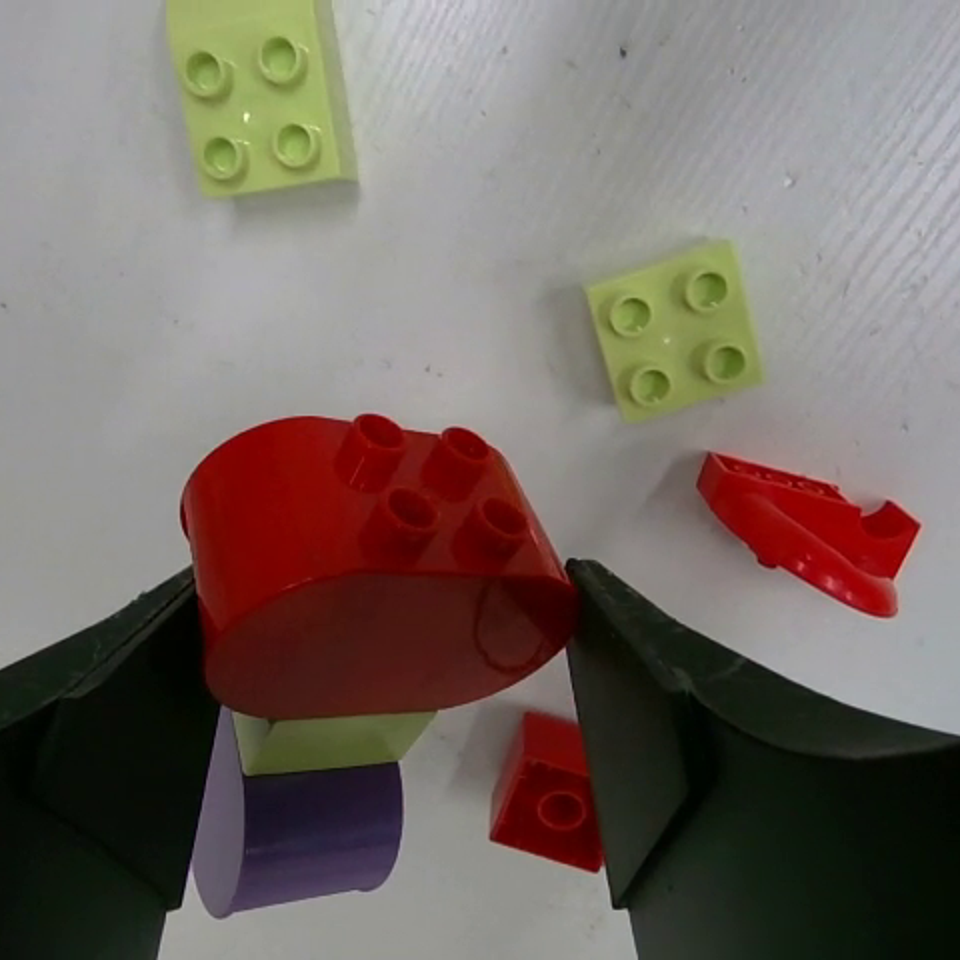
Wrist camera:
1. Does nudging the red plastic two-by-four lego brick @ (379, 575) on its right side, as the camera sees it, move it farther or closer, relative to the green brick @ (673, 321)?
farther
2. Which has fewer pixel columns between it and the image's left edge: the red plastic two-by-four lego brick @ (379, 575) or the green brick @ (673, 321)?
the red plastic two-by-four lego brick
